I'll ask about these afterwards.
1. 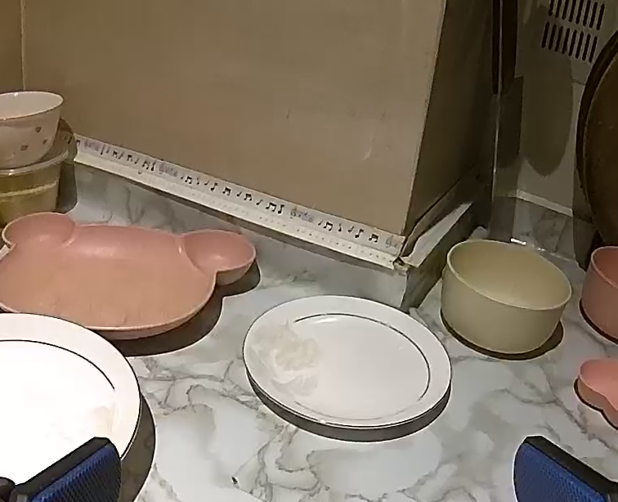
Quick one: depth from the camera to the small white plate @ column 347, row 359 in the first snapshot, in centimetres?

approximately 47.2 centimeters

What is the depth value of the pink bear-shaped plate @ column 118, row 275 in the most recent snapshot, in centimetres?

approximately 54.0 centimeters

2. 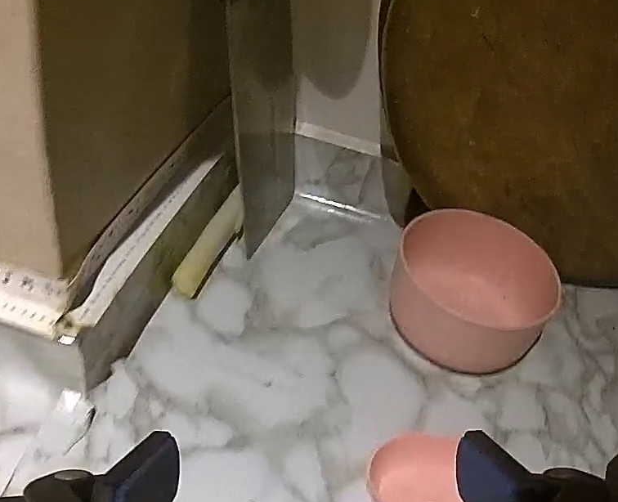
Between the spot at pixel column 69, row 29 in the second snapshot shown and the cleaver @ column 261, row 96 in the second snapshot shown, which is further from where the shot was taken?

the cleaver @ column 261, row 96 in the second snapshot shown

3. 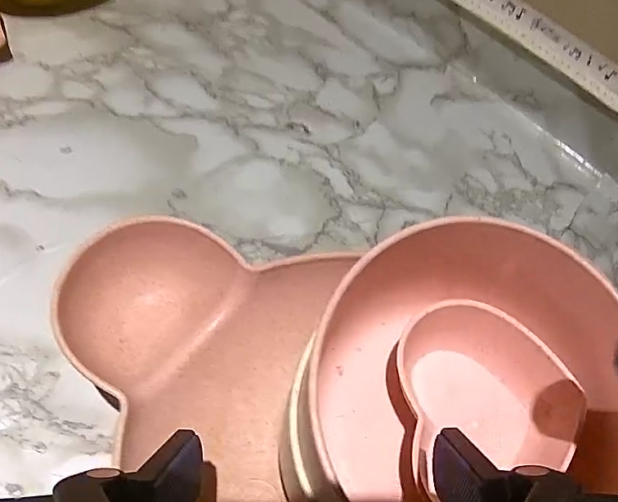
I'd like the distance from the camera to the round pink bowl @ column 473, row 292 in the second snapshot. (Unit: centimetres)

approximately 44.3 centimeters

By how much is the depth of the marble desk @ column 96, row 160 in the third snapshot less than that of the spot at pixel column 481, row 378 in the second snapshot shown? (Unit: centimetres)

6.6 centimeters

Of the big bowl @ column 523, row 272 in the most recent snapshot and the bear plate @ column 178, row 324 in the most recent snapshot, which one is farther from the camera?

the bear plate

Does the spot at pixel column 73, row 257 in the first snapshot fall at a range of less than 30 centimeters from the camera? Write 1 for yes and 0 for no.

0

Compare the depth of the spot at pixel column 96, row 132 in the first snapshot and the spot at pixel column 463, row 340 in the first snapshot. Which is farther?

the spot at pixel column 96, row 132 in the first snapshot

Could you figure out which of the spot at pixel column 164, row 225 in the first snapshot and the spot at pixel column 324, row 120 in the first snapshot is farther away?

the spot at pixel column 164, row 225 in the first snapshot

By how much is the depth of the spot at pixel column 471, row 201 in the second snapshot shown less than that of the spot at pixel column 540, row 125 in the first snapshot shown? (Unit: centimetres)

21.7 centimeters

